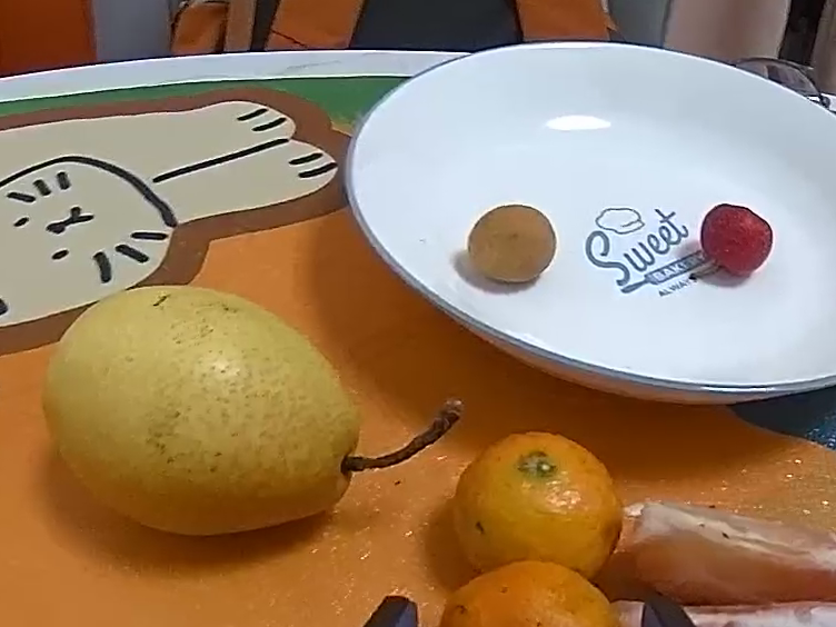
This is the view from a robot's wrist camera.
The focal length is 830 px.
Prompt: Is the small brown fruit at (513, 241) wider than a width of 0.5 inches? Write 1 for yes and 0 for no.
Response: 1

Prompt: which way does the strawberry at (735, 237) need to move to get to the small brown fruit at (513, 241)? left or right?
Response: left

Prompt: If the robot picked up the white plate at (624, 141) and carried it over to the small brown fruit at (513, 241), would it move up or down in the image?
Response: down

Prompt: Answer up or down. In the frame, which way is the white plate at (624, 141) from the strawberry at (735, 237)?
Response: up

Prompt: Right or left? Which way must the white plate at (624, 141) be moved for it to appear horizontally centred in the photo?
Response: left

